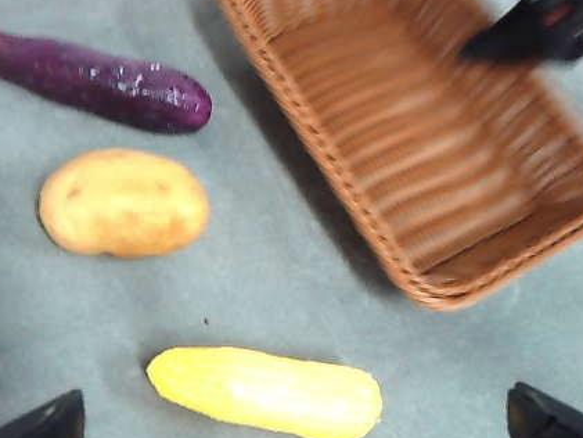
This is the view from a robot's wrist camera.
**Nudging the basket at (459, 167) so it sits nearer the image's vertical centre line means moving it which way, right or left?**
left

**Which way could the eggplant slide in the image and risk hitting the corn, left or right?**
right

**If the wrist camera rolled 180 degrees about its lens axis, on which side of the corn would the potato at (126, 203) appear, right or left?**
right

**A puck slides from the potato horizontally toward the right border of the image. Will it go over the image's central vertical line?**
yes

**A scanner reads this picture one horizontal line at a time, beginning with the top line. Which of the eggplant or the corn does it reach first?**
the eggplant

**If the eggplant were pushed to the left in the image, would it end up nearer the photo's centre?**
no

